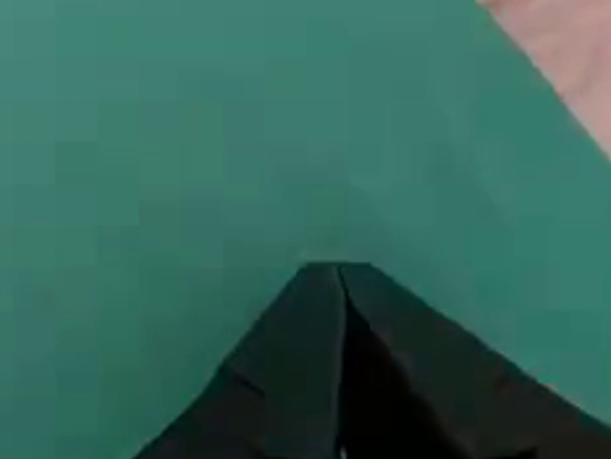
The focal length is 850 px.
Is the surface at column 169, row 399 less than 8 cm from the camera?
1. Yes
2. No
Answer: 2. No
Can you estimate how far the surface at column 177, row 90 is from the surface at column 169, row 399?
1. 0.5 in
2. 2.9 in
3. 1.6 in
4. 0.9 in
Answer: 3. 1.6 in
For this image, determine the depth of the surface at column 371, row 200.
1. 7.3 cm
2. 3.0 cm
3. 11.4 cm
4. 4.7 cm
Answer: 3. 11.4 cm
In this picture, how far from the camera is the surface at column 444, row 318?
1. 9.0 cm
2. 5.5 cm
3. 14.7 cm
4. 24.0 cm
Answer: 1. 9.0 cm
